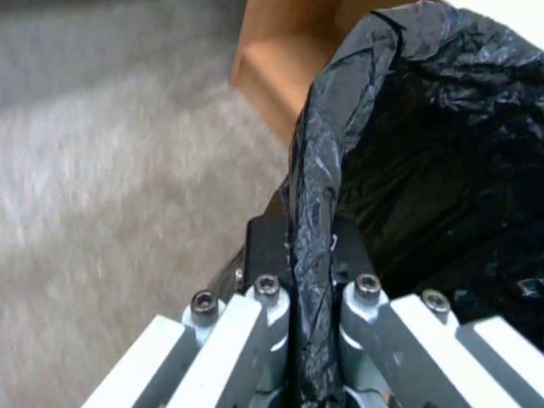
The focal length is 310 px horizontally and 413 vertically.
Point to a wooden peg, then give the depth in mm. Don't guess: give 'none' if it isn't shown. none
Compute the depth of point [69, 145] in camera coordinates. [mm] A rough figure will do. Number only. 400
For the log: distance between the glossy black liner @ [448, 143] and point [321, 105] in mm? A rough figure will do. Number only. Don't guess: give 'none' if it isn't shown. 109
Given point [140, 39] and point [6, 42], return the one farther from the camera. point [140, 39]
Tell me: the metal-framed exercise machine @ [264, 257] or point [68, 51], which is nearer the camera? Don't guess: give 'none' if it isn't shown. none
